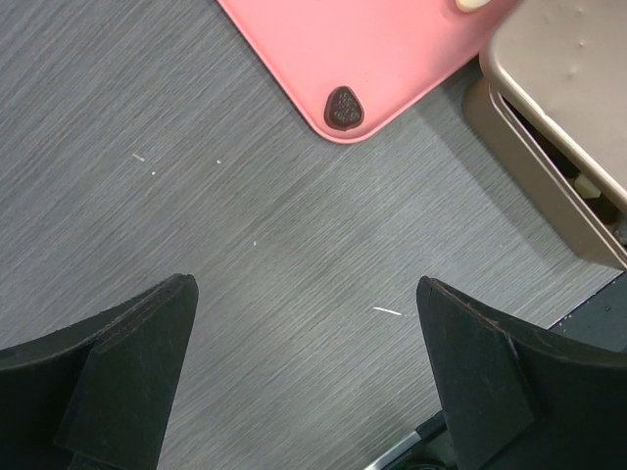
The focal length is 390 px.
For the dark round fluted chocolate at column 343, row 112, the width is 3 cm.
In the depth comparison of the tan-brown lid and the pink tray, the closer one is the tan-brown lid.
